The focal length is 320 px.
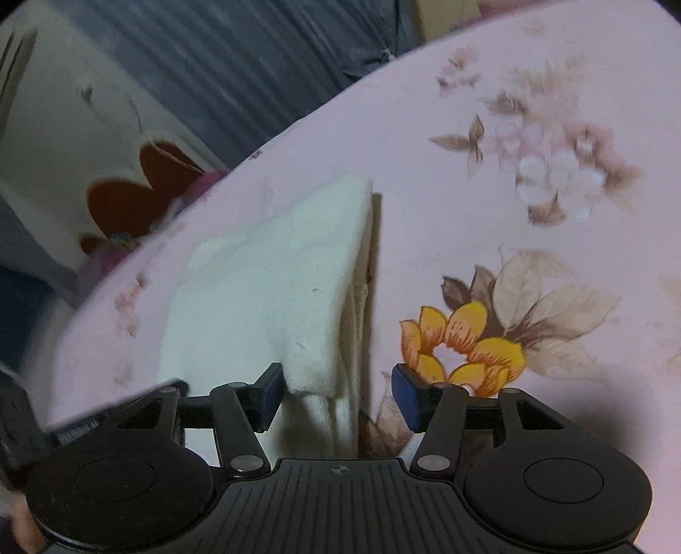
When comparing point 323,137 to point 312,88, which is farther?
point 312,88

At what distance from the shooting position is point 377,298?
0.618 ft

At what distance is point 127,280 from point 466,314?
0.607 meters

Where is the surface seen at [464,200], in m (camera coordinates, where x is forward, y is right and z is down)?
(0.188, 0.080, -0.061)

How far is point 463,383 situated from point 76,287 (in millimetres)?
2676

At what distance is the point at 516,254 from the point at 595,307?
2.09 inches

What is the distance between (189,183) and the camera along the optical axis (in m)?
1.597

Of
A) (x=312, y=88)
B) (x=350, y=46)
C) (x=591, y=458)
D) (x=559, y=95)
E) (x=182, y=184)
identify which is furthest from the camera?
(x=182, y=184)

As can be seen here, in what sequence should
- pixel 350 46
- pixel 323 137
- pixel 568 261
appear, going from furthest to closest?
pixel 350 46, pixel 323 137, pixel 568 261

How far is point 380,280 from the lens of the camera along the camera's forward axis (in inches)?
7.64

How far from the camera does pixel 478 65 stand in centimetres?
24.8

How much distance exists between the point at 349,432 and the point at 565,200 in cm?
16.9

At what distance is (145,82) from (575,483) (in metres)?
1.785

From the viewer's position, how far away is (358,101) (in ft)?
1.094

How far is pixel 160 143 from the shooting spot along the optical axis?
1.390 m

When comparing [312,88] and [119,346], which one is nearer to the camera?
[119,346]

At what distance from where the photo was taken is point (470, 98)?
0.233 metres

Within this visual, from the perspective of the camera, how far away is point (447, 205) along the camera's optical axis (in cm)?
19.5

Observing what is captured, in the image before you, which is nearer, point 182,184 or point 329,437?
point 329,437

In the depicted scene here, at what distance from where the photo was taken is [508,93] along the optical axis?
0.206 m

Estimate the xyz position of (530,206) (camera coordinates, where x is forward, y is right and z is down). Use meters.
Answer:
(0.157, 0.111, -0.052)

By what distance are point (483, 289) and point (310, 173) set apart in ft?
0.733

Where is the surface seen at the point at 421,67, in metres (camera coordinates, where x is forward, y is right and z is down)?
(0.299, 0.096, -0.272)
